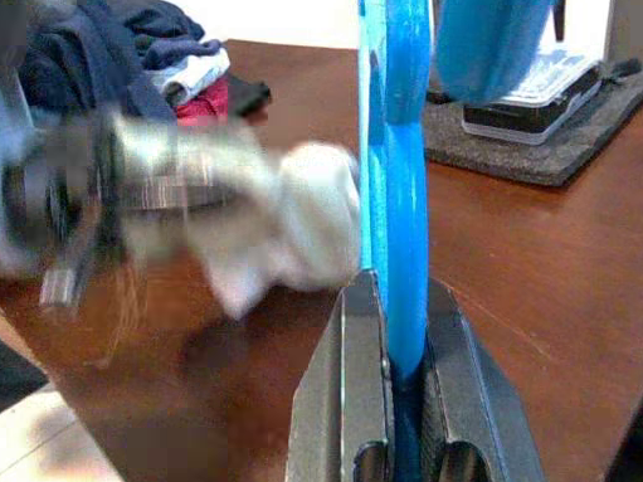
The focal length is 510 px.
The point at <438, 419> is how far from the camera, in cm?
It's roughly 6.9 cm from the lens.

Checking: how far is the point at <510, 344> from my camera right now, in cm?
Approximately 27.1 cm.

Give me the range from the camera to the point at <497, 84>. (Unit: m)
Close to 0.084 m.

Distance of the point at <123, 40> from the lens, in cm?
That's 45.4 cm.

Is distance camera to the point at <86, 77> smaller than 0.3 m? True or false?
False.

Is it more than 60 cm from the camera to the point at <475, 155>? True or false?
False.

